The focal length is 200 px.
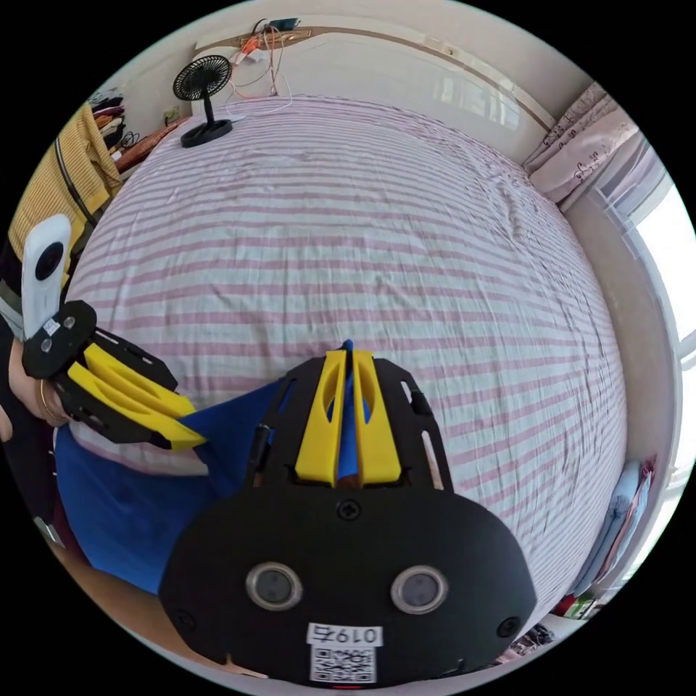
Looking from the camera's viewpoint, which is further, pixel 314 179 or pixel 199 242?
pixel 314 179

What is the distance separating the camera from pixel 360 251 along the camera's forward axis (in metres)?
0.350

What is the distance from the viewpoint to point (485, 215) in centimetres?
50.5

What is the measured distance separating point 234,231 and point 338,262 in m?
0.219

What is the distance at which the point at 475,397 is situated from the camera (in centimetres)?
31.4

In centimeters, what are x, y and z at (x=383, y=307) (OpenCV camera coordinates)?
(5.4, -7.6, 32.8)

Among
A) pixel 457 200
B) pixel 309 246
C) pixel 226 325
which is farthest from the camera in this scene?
pixel 457 200

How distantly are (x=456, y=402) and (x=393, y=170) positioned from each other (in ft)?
2.162

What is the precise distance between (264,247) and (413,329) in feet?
0.980

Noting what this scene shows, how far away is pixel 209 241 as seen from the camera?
11.96 inches

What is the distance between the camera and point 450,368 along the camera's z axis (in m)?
0.320

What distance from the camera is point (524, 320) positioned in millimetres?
394

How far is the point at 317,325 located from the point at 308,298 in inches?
1.93

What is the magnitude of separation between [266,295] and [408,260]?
271mm

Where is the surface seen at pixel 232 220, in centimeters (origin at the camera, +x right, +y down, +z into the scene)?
(-24.2, -27.2, 32.4)

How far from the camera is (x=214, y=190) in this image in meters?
0.344

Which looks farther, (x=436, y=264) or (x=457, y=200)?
(x=457, y=200)

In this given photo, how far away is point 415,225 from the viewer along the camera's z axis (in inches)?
15.88

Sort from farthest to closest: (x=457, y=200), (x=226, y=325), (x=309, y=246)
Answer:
(x=457, y=200)
(x=309, y=246)
(x=226, y=325)

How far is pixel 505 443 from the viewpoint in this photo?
11.76 inches

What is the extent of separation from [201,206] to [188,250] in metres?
0.148

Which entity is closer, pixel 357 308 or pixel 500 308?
pixel 357 308

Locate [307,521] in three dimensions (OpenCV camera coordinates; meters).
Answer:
(-0.011, 0.045, 0.042)
